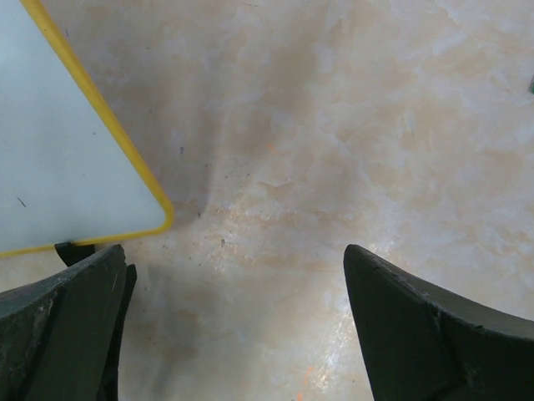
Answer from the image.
Question: Would you need to add to the blank whiteboard at 22,177's x-coordinate to reach the centre's x?
Answer: Yes.

Question: If I push the blank whiteboard at 22,177 from its right side, will it move away from the centre or toward the centre of the photo?
Answer: Away from the centre.

